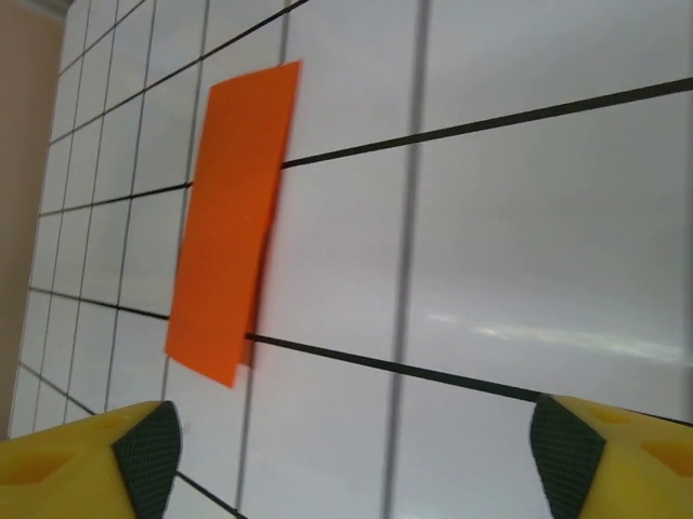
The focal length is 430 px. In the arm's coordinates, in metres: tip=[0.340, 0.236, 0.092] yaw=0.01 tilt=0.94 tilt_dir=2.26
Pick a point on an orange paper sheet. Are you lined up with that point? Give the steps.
Orange paper sheet: pixel (249, 107)
Going straight down, the gripper lands at: (502, 394)
Gap right in the image ≈ -0.144 m
Gap up in the image ≈ 0.171 m
Image right, in the arm's axes = (cos(yaw), sin(yaw)) = (cos(0.01), sin(0.01)) = (1.000, 0.010)
Image up, in the arm's axes = (-sin(yaw), cos(yaw)) = (-0.010, 1.000)
Move = gap right × image right + gap up × image up = -0.144 × (1.000, 0.010) + 0.171 × (-0.010, 1.000) = (-0.146, 0.170) m
Goal = tip + move = (0.340, 0.236) + (-0.146, 0.170) = (0.194, 0.406) m
Distance to move = √((-0.146)² + 0.170²) = 0.224 m
Lined up (within 0.02 m)? 0.224 ≥ 0.02, so no
